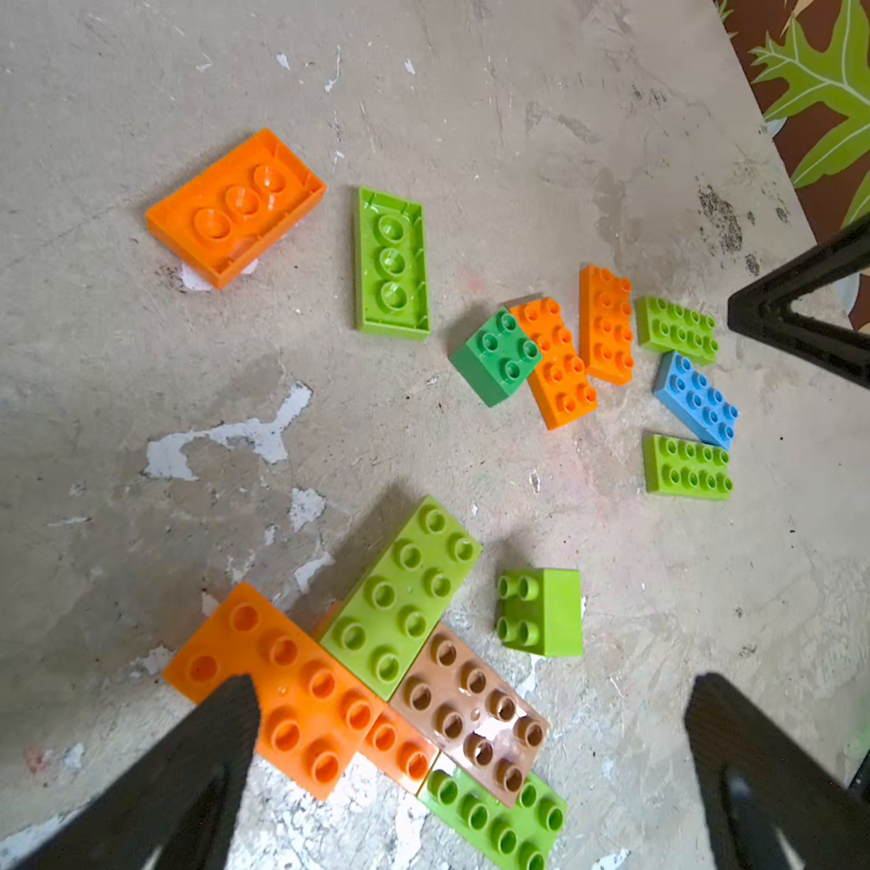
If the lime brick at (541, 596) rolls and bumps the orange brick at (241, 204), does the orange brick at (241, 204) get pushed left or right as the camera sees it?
Left.
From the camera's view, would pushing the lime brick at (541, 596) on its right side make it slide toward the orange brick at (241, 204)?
Yes.
